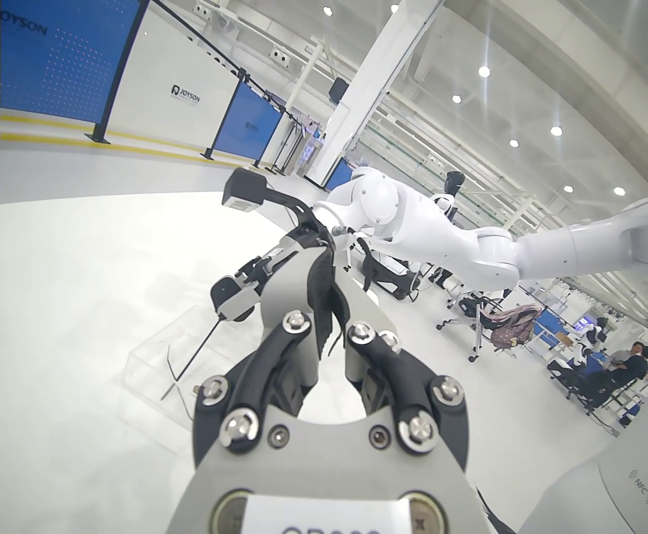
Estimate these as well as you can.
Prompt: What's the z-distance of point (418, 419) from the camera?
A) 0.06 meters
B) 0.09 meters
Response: A

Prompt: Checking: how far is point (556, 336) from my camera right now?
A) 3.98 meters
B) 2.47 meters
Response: A

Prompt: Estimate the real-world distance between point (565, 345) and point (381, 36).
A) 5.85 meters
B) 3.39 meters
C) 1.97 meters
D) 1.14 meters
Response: A

